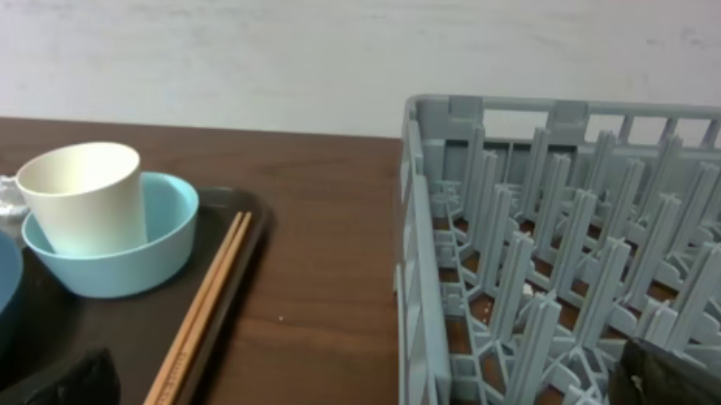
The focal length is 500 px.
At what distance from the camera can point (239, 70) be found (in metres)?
0.60

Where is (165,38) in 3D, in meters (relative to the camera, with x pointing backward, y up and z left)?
(-0.587, 0.193, 0.229)

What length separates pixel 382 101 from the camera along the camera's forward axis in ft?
1.98

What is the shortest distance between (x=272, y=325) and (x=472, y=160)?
23.4 centimetres

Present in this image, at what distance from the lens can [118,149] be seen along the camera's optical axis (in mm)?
357

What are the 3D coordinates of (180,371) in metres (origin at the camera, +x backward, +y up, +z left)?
(-0.297, -0.100, 0.107)

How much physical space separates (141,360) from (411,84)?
0.42 meters

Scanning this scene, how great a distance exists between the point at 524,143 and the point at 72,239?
37.5 centimetres

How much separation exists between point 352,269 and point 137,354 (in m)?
0.17

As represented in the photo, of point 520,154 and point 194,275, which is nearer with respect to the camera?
point 194,275

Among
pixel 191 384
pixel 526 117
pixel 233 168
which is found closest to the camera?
pixel 191 384

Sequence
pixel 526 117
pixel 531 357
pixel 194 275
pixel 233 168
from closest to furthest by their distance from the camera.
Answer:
pixel 531 357 < pixel 194 275 < pixel 233 168 < pixel 526 117

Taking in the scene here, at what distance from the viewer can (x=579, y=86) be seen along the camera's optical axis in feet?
1.89

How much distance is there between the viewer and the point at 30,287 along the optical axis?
14.19 inches

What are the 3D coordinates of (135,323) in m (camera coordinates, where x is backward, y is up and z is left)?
(-0.335, -0.081, 0.151)

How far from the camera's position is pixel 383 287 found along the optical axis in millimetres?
381

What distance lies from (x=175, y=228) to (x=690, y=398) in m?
0.37

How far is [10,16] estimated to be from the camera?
0.59 metres

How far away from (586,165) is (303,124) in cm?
32.9

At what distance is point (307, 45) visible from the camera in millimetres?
577

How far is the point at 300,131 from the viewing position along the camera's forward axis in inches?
24.85

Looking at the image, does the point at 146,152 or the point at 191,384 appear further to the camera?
the point at 146,152

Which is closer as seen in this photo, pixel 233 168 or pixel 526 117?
pixel 233 168
